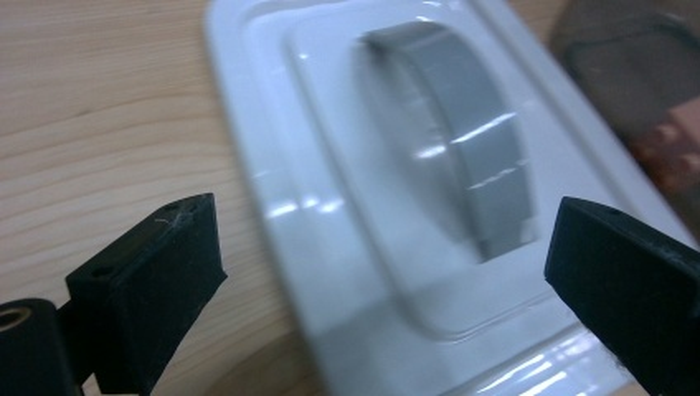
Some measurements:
Input: What's the z-distance of the spot at (435, 268) from the camera?
Output: 0.142 metres.
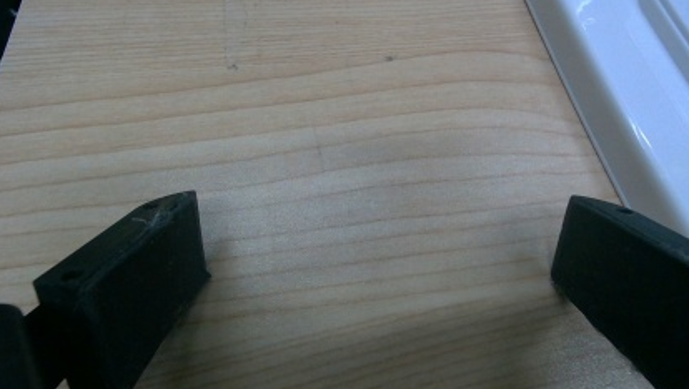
Input: What's the z-distance of the spot at (50, 52) from the camera?
Output: 0.128 metres.
